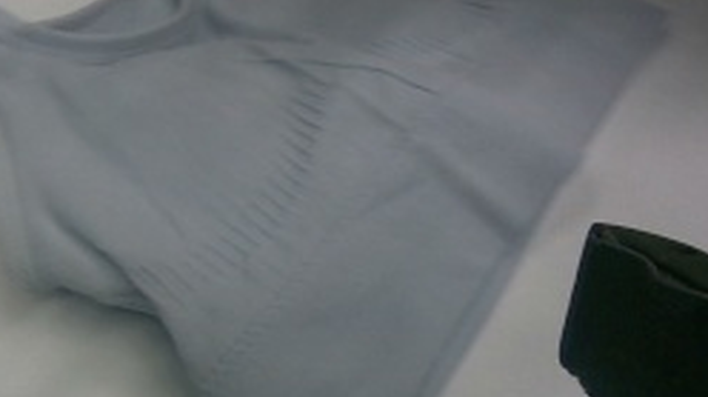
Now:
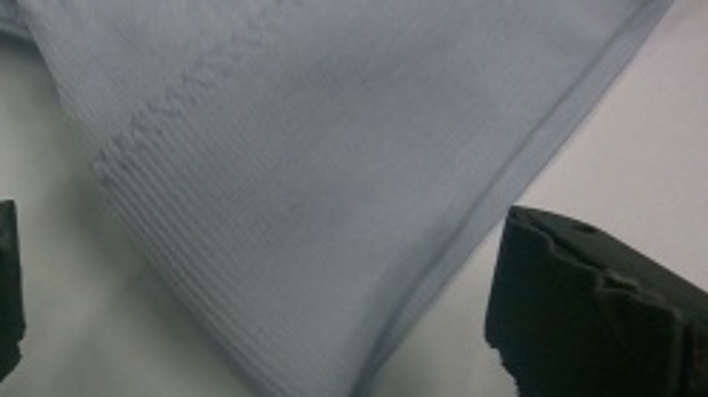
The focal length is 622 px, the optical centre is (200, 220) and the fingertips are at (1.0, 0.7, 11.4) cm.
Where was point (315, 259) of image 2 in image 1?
out of view
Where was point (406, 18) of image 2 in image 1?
[363, 277]
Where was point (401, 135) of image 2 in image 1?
[371, 344]
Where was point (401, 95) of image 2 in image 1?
[367, 321]
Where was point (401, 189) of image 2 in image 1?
[376, 377]
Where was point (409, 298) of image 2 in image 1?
out of view
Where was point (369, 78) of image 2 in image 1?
[348, 314]
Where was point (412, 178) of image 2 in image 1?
[382, 369]
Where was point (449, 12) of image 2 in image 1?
[389, 268]
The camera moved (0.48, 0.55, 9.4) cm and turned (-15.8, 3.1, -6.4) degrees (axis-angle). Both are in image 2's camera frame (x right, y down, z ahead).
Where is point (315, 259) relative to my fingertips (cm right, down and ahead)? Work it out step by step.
Match in image 1: out of view, so can't triangulate
Depth ≈ 11.2 cm
Right of the camera = (x − centre x) × depth / focal length = (315 − 200) × 11.2 / 622 = 2.1 cm
Down from the camera = (y − centre y) × depth / focal length = (259 − 220) × 11.2 / 622 = 0.7 cm
From the fingertips = (right, down, depth) − fingertips = (2.1, 0.7, 11.2) − (1.0, 0.7, 11.4) = (1.1, 0.0, -0.2) cm
Between the fingers? yes
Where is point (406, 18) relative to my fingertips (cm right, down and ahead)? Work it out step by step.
Match in image 1: (363, 277)
Lens distortion: small
With the camera's turn undone = (363, 277) rotated by (15.8, -3.1, 6.4) degrees = (331, 121)
Shift in y = 121 − 18 = 103 px
Pixels from centre = 121 − 220 = -99 px
Depth = (focal length × move down − pixels from centre × move ahead) / shift = (622 × 0.55 − (-99) × 9.4) / 103 = (342.1 − (-930.6)) / 103 = 1272.7 / 103 = 12.4 cm
Right of the camera = (x − centre x) × depth / focal length = (406 − 200) × 12.4 / 622 = 4.1 cm
Down from the camera = (y − centre y) × depth / focal length = (18 − 220) × 12.4 / 622 = -4.0 cm
From the fingertips = (right, down, depth) − fingertips = (4.1, -4.0, 12.4) − (1.0, 0.7, 11.4) = (3.1, -4.7, 1.0) cm
Between the fingers? no
